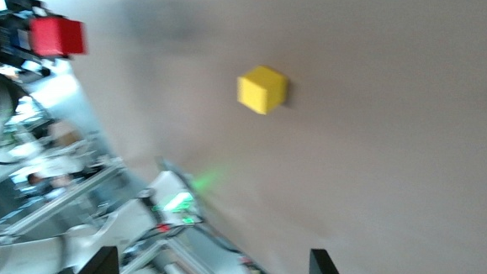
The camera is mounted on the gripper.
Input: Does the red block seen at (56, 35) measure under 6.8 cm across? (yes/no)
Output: Yes
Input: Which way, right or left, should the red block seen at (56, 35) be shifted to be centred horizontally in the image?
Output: right
